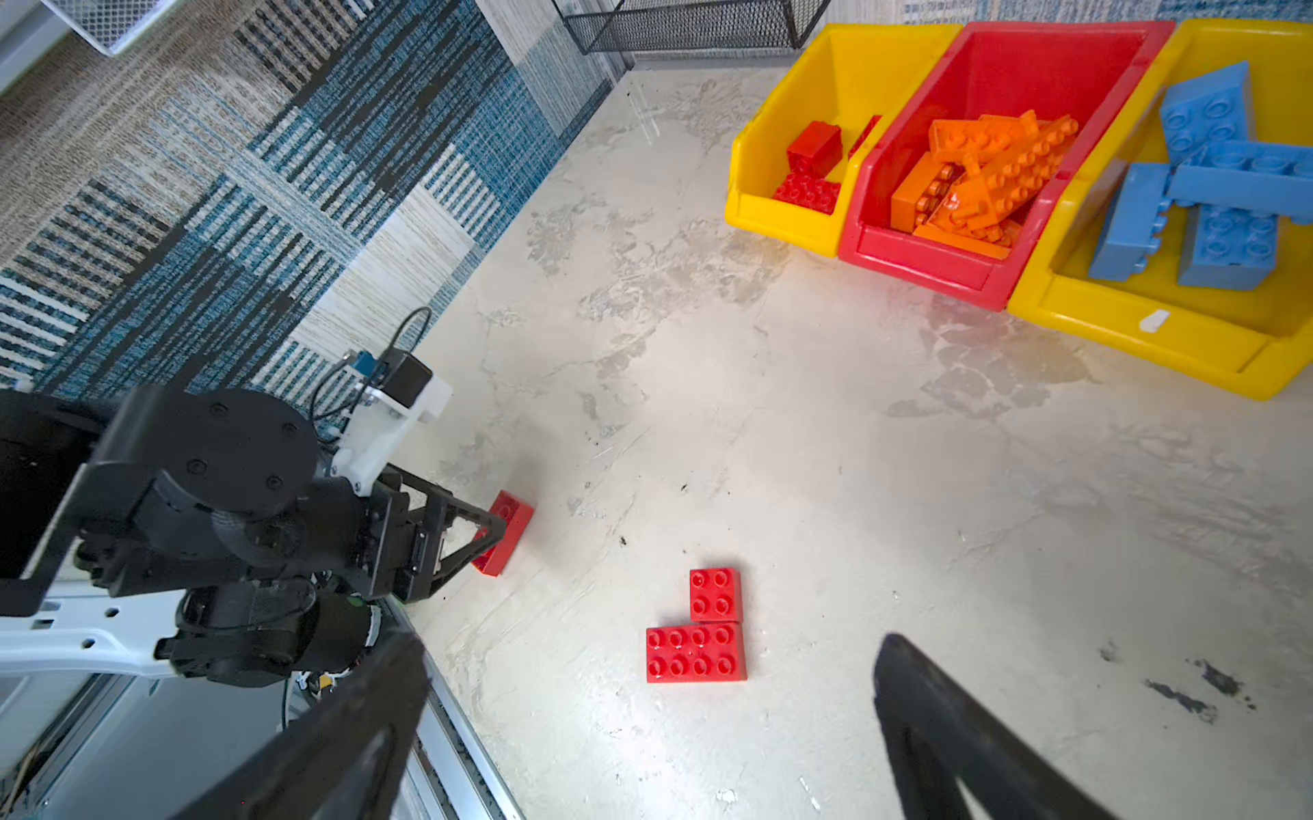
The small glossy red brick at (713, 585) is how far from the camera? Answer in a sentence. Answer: Measured from the camera, the small glossy red brick at (713, 585) is 31.6 centimeters away.
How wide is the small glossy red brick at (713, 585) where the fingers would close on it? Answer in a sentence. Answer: Edge to edge, the small glossy red brick at (713, 585) spans 3.4 centimeters.
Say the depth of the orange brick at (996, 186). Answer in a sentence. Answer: From where the picture was taken, the orange brick at (996, 186) is about 29.9 centimeters away.
